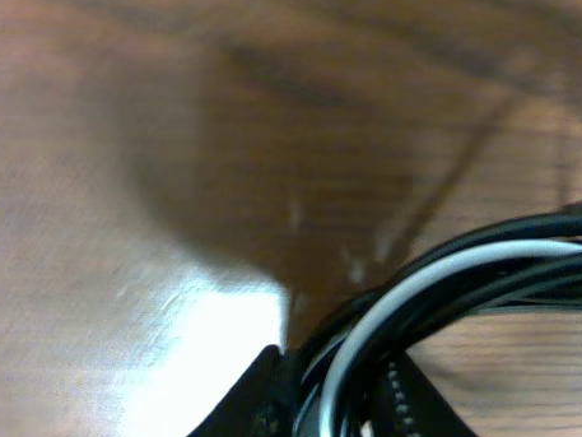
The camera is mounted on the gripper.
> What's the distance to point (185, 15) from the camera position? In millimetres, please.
99
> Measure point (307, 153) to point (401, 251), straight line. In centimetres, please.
3.8
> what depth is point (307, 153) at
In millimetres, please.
108
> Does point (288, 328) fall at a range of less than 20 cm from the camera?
yes
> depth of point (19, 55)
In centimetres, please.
10.2
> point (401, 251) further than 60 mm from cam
yes
